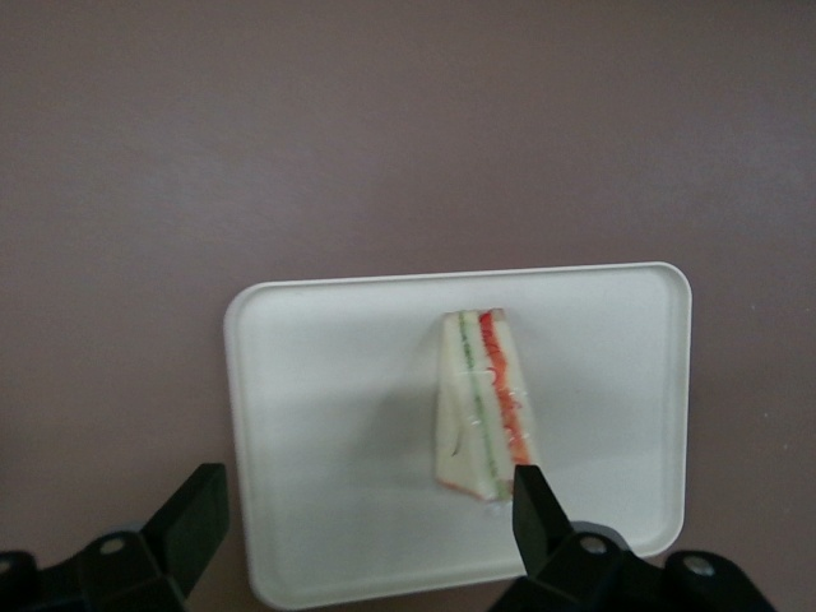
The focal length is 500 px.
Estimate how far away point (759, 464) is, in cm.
45.3
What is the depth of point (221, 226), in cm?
36.0
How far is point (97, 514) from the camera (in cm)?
37.3
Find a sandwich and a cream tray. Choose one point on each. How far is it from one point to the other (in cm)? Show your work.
Sandwich: pixel (482, 402), depth: about 35.2 cm
Cream tray: pixel (332, 383), depth: about 38.4 cm
Offset in the image plane: about 11.2 cm
Depth offset = 38.4 - 35.2 = 3.2 cm
Distance = sqrt(offset in the image plane^2 + depth offset^2) = sqrt(11.2^2 + 3.2^2) = 11.6 cm
